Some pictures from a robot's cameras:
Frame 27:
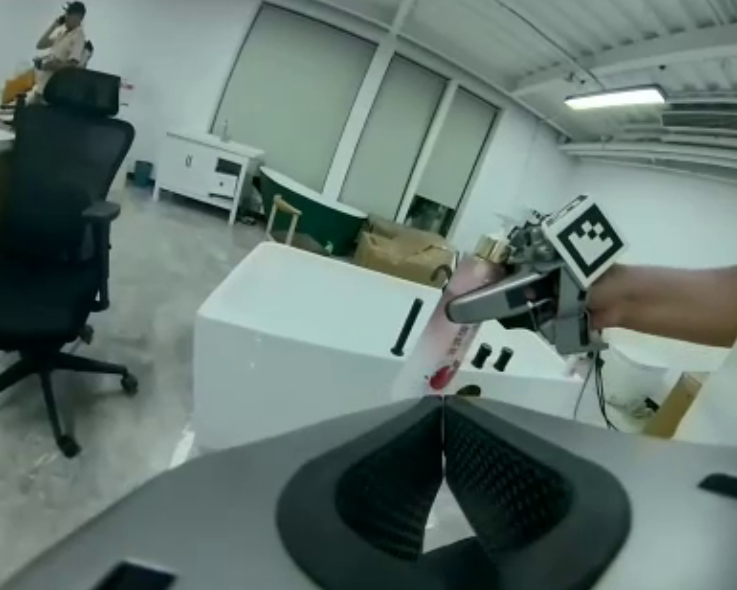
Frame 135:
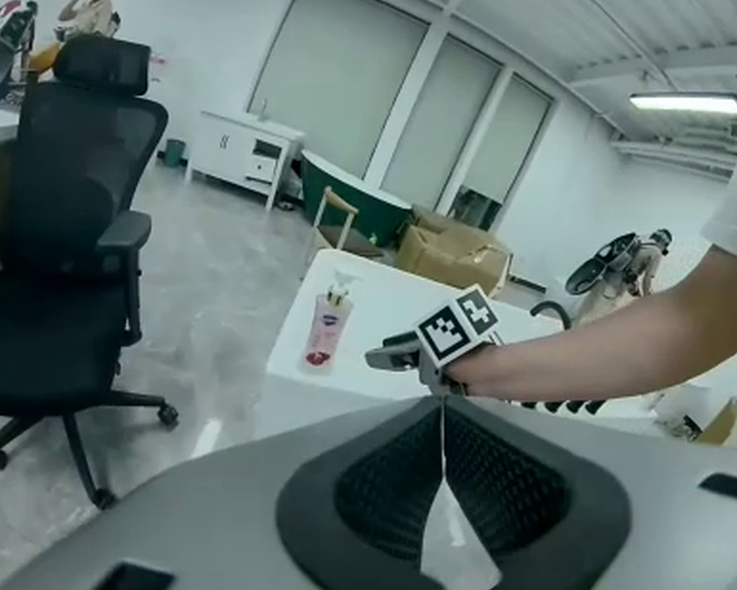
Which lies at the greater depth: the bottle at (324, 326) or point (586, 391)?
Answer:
The bottle at (324, 326).
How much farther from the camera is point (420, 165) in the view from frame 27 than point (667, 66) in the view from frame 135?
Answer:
2.33 metres.
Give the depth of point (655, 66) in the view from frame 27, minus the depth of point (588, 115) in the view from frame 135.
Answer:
-1.46 metres.
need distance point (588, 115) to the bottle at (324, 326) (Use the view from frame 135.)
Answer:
4.22 metres.
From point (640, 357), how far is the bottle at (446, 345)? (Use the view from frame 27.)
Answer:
2.65 metres.
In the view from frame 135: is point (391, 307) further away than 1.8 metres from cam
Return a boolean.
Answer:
False
